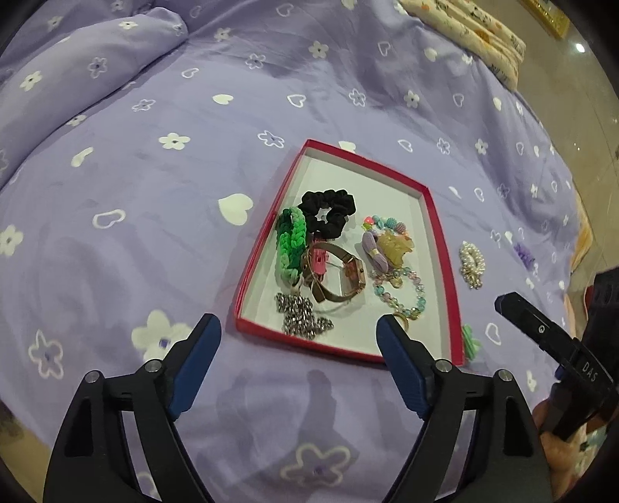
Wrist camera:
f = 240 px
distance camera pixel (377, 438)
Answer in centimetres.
12.0 cm.

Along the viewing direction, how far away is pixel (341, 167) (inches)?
13.7 in.

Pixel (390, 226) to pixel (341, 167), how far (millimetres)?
124 mm.

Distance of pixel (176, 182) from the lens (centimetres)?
23.3 cm.

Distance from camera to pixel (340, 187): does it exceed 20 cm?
Yes.

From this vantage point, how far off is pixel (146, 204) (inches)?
8.1 in.

